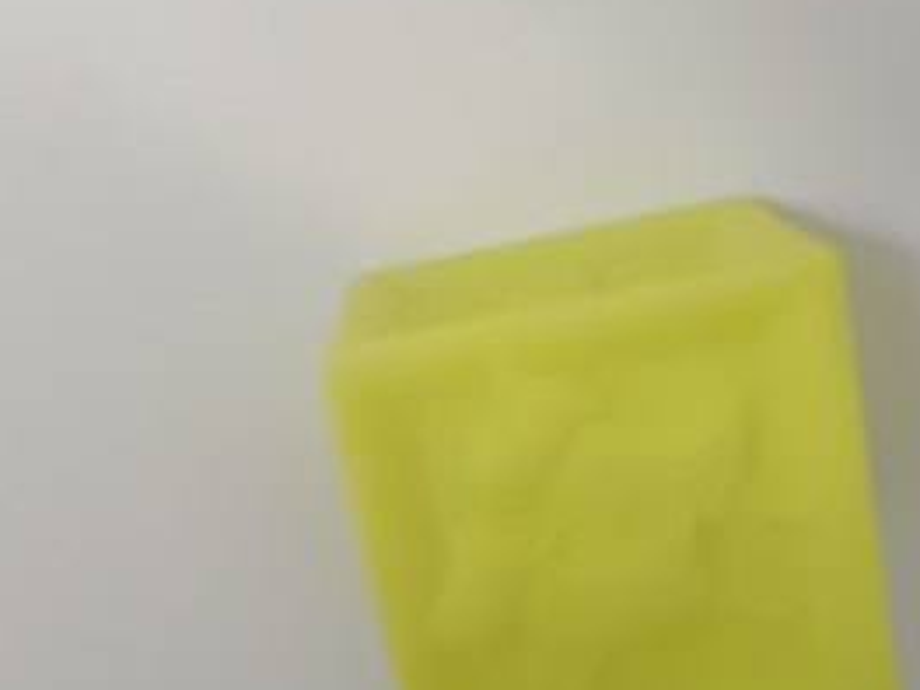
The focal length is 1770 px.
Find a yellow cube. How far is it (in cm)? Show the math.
Position in the image: (599, 425)
Edge pixels: (367, 555), (861, 456)
Apparent size = √((861 - 367)² + (555 - 456)²) = 504 px
True size ≈ 5.2 cm
Distance from the camera = focal length × true size / apparent size = 1770 × 5.2 / 504 = 18.3 cm
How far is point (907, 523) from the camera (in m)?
0.24
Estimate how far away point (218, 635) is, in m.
0.24
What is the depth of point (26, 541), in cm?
23.9
